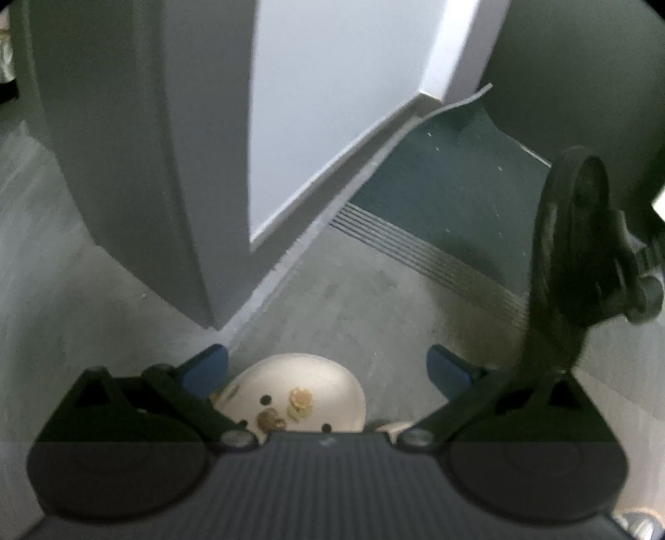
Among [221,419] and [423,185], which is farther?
[423,185]

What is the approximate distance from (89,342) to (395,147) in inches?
22.90

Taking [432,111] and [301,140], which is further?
[432,111]

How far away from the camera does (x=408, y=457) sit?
59 millimetres

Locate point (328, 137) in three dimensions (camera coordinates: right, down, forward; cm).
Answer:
(-0.3, -15.5, 31.8)

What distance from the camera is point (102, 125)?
0.14 meters

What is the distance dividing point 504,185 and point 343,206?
39.7cm

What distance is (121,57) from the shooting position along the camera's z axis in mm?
93

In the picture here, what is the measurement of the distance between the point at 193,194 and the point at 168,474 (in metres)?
0.15

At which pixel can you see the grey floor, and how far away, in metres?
[353,308], 0.341 metres

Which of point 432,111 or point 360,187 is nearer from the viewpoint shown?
point 360,187

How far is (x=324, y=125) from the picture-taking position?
0.29 meters

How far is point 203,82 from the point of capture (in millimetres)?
116

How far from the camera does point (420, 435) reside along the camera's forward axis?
0.217ft

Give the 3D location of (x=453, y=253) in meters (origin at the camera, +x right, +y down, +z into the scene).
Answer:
(0.176, -0.035, 0.419)

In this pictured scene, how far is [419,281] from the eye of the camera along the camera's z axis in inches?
14.91

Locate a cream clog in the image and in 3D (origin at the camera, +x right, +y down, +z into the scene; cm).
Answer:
[295, 395], at (-2.4, 8.1, 20.3)

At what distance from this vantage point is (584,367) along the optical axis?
354 mm

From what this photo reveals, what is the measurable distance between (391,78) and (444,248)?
28.0 centimetres
